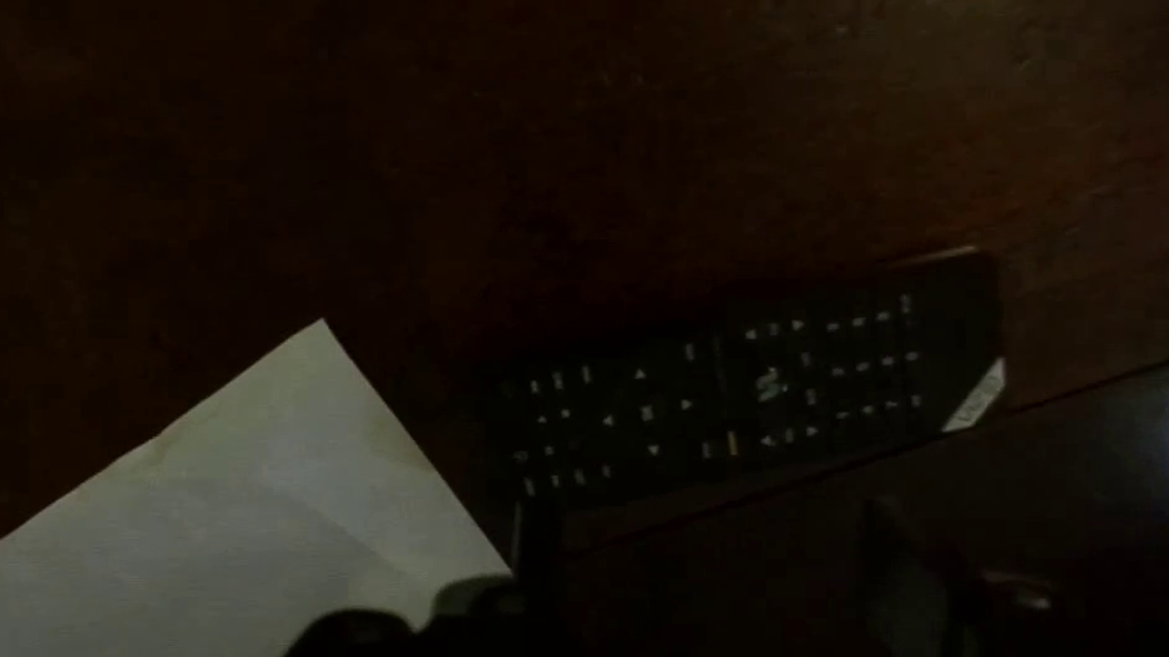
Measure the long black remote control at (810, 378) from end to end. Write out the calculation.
Physical span ≈ 15.4 cm
Opposite edges: (507, 459), (998, 328)
Span in the image = √((998 - 507)² + (459 - 328)²) = 508 px
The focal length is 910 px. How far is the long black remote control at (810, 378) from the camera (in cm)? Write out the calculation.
Distance from the camera = focal length · physical span / span in the image = 910 · 15.4 / 508 = 27.6 cm
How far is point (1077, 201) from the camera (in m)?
0.287
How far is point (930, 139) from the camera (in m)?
0.280
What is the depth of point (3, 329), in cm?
29.5
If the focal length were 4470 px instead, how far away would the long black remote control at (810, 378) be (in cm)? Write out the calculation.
Distance from the camera = focal length · physical span / span in the image = 4470 · 15.4 / 508 = 135.5 cm
